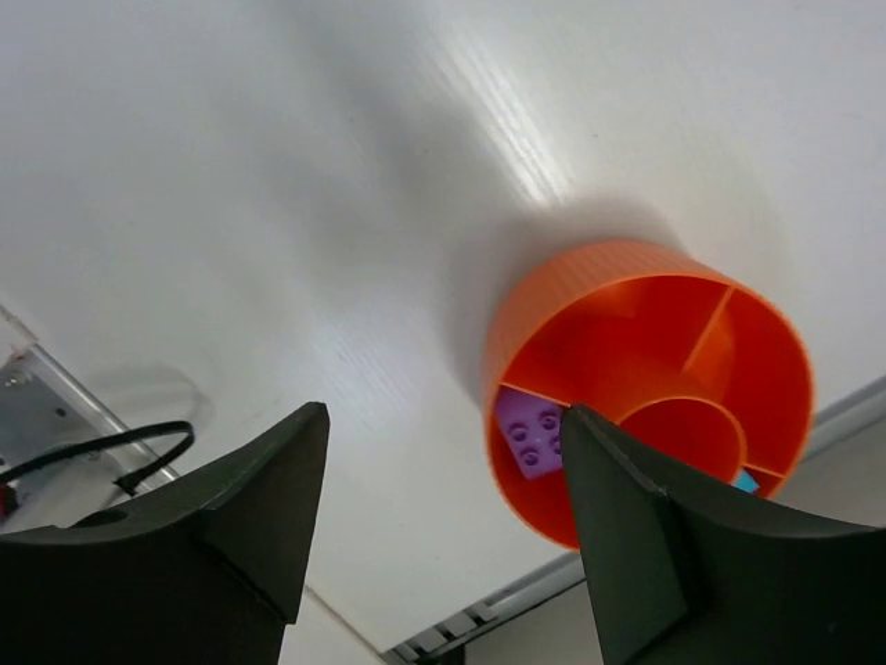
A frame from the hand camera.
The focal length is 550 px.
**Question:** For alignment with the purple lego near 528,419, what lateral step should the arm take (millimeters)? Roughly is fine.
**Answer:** right 40 millimeters

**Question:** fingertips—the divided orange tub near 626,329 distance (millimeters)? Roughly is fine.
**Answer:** 165 millimeters

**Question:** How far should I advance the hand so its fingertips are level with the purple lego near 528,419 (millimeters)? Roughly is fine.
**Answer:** 65 millimeters

